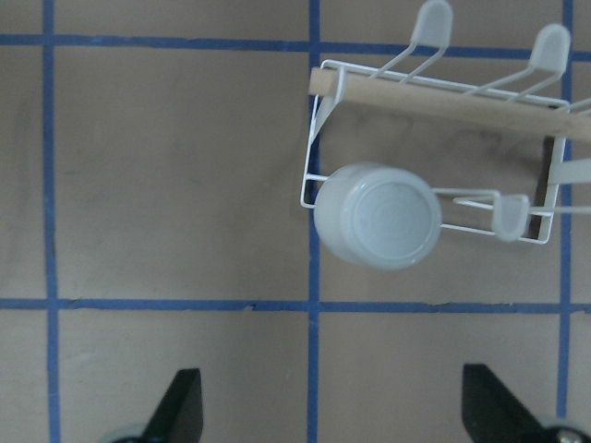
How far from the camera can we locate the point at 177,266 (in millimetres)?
389

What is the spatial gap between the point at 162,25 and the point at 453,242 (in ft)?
1.070

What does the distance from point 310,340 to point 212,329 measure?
0.090 metres

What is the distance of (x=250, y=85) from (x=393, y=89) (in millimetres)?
200

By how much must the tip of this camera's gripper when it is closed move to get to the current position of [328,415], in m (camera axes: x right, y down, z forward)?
(0.017, 0.123, 0.239)

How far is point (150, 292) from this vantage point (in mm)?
390

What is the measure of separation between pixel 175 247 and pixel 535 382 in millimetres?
357

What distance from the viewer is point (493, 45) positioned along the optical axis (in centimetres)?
38.8

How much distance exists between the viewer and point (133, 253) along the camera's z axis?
0.388 meters

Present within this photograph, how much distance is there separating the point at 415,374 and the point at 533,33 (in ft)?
1.085

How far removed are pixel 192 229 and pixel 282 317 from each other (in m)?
0.114

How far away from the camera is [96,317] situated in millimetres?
389

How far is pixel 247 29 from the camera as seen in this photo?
1.253 feet

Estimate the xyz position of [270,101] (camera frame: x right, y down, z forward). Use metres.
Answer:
(-0.024, -0.107, 0.385)

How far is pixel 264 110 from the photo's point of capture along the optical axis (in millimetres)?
385

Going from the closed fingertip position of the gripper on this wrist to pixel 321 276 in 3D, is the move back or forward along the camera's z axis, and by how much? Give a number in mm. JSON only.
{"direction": "forward", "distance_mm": 233}

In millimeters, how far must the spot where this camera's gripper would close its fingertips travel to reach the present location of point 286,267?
233

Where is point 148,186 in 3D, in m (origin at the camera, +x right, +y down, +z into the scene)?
(-0.134, -0.031, 0.385)

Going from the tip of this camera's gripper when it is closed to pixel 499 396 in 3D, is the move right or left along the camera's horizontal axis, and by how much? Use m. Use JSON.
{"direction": "right", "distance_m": 0.045}

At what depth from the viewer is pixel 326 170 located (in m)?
0.388

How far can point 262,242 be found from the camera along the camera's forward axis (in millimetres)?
390

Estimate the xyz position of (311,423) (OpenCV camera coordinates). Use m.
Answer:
(0.013, 0.187, 0.399)
